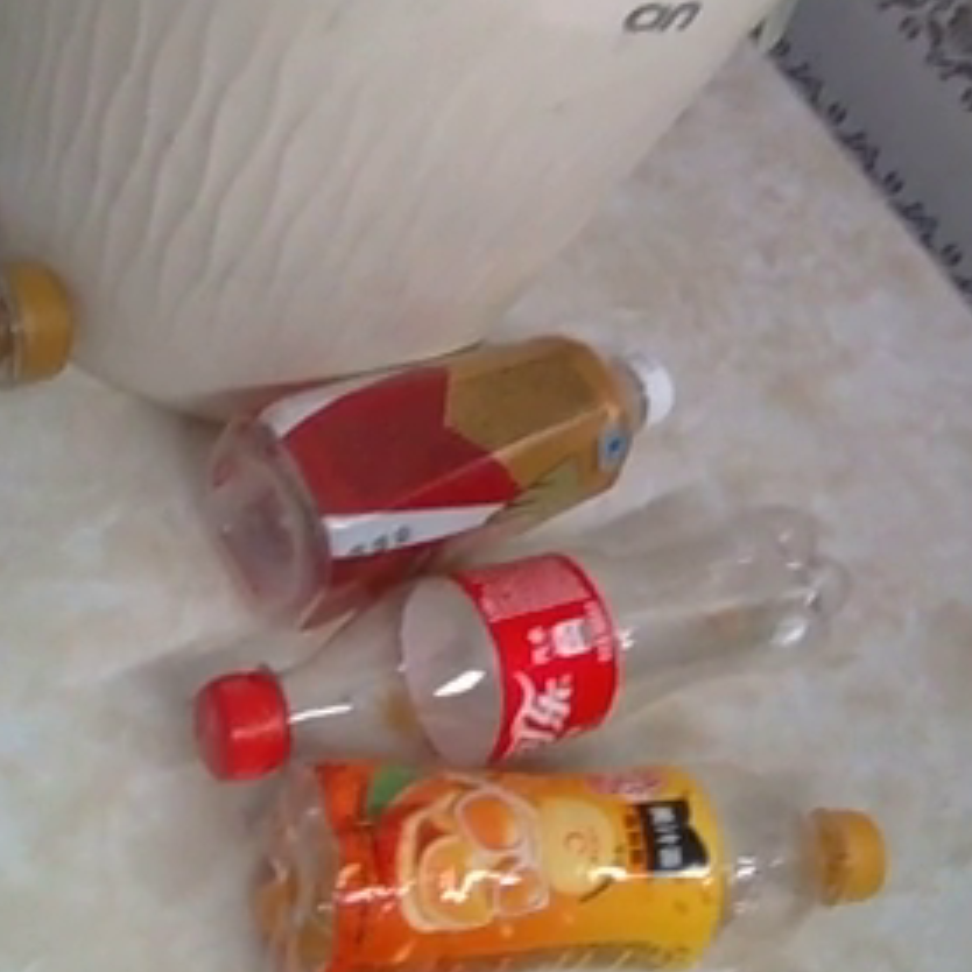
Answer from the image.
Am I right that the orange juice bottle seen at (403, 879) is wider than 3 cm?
yes
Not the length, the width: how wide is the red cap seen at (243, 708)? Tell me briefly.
I'd say 2.6 cm.
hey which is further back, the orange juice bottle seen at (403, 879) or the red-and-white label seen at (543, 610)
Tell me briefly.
The red-and-white label.
